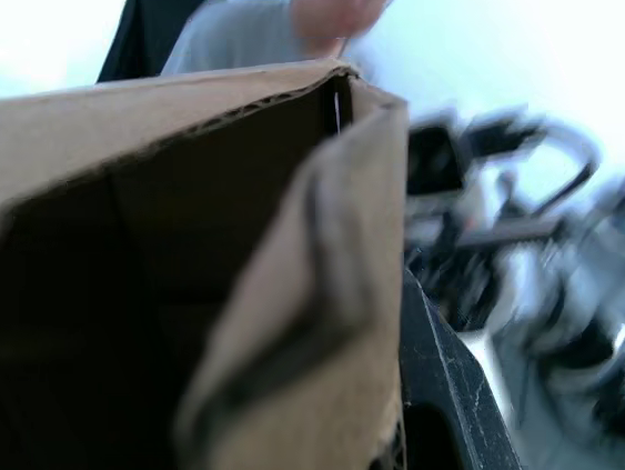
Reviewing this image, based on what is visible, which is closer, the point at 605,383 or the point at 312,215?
the point at 312,215

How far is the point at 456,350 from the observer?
0.265 feet

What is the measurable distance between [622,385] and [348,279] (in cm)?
38.5

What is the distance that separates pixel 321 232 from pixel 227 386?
0.03 m

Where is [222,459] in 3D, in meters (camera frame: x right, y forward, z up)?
(-0.013, 0.065, -0.033)

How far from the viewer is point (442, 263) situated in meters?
0.20

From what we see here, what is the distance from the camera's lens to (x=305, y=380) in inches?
2.80

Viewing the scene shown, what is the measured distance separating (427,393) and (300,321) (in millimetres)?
27

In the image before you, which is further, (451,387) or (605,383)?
(605,383)

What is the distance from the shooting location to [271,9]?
0.88 metres

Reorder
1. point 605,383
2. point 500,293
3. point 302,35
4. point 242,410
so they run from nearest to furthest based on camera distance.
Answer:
point 242,410 → point 500,293 → point 605,383 → point 302,35

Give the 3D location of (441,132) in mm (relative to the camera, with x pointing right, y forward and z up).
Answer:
(63, 213, 50)

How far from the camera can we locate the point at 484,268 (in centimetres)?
20.0

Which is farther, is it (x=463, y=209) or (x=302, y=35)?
(x=302, y=35)

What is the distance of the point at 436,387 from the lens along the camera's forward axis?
3.04 inches

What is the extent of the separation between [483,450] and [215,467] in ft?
0.14

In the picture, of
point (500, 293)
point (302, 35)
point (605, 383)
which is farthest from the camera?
point (302, 35)

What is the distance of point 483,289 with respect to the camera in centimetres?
20.4

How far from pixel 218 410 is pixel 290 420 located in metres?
0.01

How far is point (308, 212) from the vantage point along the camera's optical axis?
80 mm

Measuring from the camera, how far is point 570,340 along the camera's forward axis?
1.016 feet

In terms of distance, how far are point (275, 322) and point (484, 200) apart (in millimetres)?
168

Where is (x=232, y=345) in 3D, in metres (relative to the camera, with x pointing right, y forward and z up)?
(-0.014, 0.075, -0.019)
